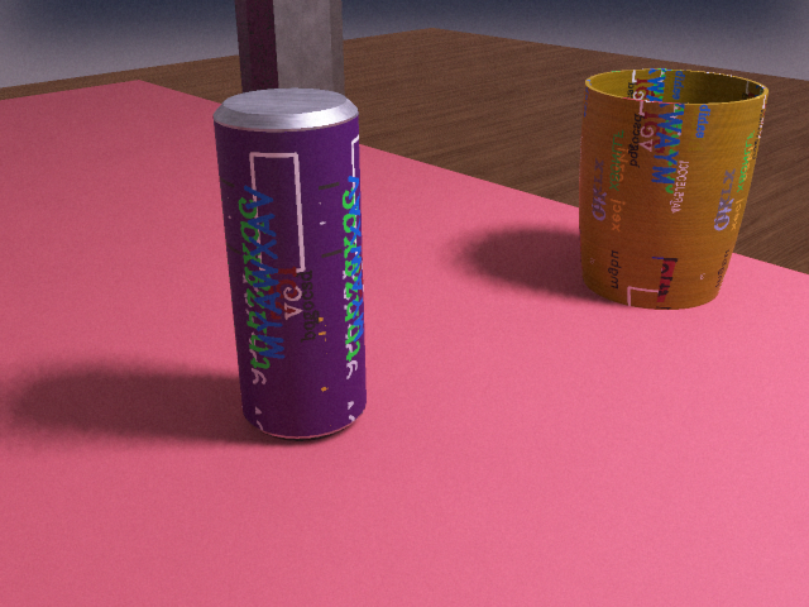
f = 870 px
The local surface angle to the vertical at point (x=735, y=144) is 1°.
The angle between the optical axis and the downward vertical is 65°.
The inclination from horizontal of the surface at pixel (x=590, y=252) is 83°.
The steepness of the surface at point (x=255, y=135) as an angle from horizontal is 89°.
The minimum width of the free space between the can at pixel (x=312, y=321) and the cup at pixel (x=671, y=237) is 6.2 inches.
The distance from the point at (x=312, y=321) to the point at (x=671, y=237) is 8.2 inches.
